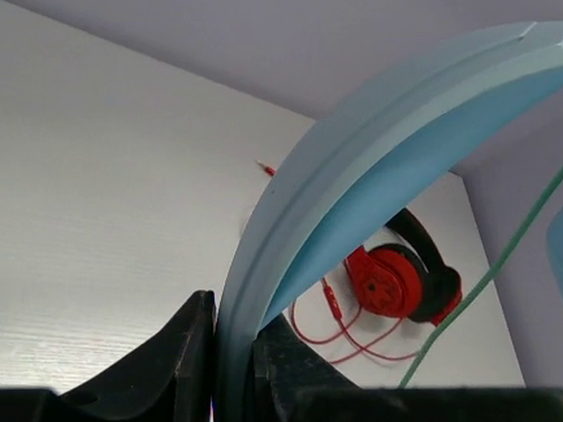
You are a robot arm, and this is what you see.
Which is the more faraway one, the surface at <116, 90> or the surface at <4, 348>?
Farther: the surface at <116, 90>

Between the surface at <148, 288> and the surface at <551, 157>, which is nearer the lens?
The closer one is the surface at <148, 288>.

How far away does the surface at <103, 322> sit from the point where this was shot (inches)?
16.9 inches.

Depth-wise, how much farther is the surface at <69, 31> than the surface at <52, 314> (inches)?
Estimated 5.8 inches.

